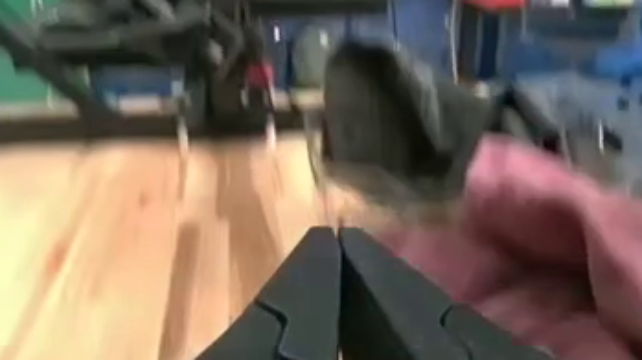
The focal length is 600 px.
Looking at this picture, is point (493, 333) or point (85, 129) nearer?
point (493, 333)

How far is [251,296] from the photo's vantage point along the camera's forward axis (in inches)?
17.15

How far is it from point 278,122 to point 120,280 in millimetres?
361

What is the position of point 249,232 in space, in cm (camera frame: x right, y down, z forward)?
(-6.4, 4.5, 52.4)

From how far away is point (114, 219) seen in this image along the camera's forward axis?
1.779 ft

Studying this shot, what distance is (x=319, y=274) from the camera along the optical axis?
0.084 meters

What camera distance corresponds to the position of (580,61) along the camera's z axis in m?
3.739

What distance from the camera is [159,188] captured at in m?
0.608

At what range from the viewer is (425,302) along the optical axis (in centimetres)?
7.6

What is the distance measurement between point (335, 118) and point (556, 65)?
3.669 m

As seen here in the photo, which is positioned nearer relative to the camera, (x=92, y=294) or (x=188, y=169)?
(x=92, y=294)

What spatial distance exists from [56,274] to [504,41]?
362.5cm

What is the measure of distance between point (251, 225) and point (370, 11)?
0.650 m

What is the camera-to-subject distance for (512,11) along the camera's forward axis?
2.294 m

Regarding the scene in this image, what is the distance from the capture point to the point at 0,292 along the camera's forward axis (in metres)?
0.431

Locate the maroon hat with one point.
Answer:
(609, 274)

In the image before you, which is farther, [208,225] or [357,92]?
[208,225]

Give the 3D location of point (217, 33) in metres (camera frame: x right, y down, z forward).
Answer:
(-0.093, -0.132, 0.529)
